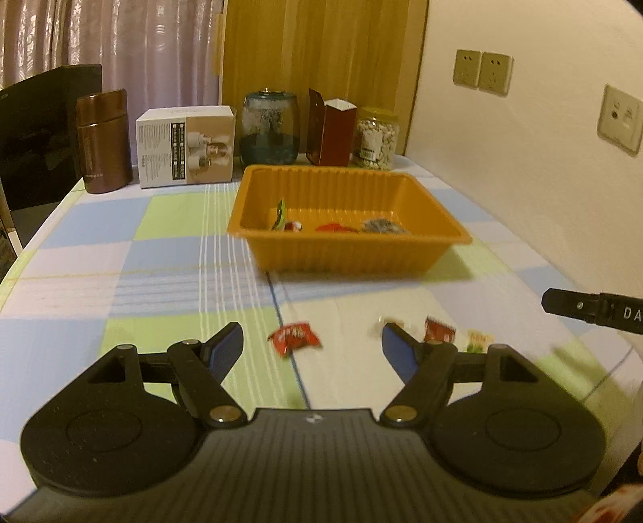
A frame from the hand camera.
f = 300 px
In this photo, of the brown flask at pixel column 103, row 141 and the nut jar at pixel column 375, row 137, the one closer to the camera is the brown flask.
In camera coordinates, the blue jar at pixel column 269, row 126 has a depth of 55.0 cm.
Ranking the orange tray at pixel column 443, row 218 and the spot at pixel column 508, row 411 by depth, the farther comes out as the orange tray at pixel column 443, row 218.
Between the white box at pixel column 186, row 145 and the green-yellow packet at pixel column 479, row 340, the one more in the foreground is the green-yellow packet.
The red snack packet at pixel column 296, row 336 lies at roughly 25.7 cm from the camera.
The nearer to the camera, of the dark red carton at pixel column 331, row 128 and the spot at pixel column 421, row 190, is the spot at pixel column 421, row 190.
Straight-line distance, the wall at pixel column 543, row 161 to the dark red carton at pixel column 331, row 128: 42.8 cm.
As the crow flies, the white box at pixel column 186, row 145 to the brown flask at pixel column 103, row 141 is 17.1 cm.
